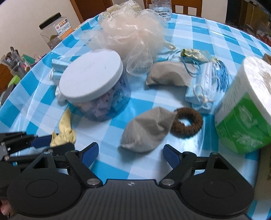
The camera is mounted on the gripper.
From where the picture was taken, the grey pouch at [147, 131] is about 14 cm away.
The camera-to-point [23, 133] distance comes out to 15 cm.
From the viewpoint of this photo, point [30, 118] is 25 cm away.
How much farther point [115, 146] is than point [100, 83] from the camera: 3 cm.
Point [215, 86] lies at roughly 15 cm from the camera.
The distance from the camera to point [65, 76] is 17 cm.
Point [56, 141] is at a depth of 17 cm.
